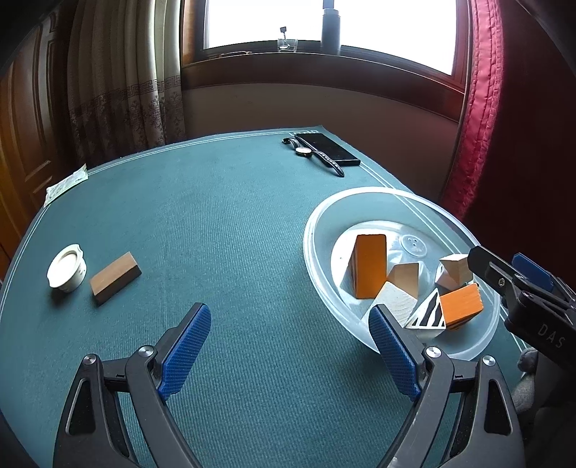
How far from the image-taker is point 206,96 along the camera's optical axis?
26.12 inches

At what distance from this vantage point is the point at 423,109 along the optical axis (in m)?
0.51

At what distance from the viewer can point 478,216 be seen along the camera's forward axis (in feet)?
1.34

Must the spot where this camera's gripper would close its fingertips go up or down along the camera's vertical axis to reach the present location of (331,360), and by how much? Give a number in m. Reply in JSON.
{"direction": "down", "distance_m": 0.052}

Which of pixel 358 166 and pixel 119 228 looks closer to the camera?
pixel 119 228

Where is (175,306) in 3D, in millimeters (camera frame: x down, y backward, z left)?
(54, -171, 99)

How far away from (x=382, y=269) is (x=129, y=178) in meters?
0.44

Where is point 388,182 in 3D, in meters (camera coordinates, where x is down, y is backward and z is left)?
(-0.108, -0.351, -0.175)

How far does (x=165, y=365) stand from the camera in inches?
2.43

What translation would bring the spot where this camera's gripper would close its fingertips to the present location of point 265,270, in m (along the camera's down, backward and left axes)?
(-0.010, -0.075, 0.021)

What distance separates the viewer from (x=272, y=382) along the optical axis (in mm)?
135

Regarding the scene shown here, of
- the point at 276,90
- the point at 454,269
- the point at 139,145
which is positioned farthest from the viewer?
the point at 139,145

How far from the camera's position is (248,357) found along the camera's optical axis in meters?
0.15

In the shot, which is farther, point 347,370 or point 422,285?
point 422,285

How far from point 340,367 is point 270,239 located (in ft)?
0.48

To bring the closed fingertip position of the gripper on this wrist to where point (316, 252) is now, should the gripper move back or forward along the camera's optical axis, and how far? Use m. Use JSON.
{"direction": "forward", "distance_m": 0.058}

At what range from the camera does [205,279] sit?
7.63 inches

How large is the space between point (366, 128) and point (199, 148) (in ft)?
1.70

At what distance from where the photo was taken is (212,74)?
600 mm

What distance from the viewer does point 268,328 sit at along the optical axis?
0.17 metres

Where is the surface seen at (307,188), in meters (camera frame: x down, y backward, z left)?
(-0.081, -0.314, -0.028)

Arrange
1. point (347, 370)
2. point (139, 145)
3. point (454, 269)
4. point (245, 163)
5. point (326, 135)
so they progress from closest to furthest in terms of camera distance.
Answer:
point (347, 370)
point (454, 269)
point (245, 163)
point (326, 135)
point (139, 145)

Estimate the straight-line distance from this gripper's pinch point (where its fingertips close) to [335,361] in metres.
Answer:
0.07

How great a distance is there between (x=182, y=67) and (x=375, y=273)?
95.7 centimetres

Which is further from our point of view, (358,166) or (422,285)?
(358,166)

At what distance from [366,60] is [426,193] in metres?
0.51

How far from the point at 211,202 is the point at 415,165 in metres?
0.69
